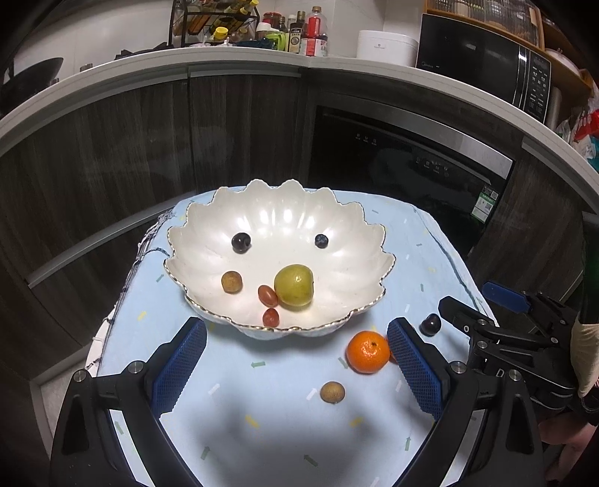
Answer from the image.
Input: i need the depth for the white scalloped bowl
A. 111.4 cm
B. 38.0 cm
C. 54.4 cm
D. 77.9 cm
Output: B
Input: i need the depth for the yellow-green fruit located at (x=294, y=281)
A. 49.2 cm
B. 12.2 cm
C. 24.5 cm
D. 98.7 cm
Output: C
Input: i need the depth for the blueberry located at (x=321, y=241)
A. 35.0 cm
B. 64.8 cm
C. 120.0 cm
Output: A
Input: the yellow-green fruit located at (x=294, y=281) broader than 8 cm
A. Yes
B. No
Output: B
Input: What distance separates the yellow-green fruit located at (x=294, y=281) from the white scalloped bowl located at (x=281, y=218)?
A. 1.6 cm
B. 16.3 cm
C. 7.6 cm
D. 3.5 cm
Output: B
